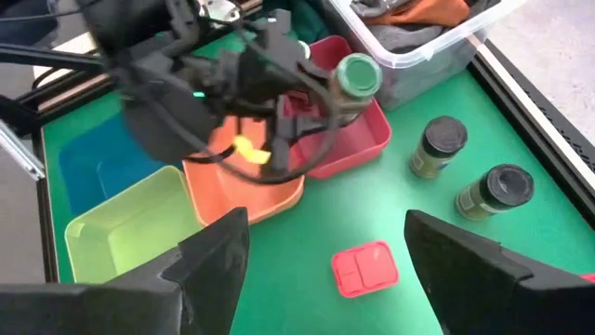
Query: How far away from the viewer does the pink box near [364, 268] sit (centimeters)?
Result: 32.2 cm
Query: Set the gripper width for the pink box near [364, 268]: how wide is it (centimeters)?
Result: 4.7 cm
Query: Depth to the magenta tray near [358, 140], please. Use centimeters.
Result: 45.5 cm
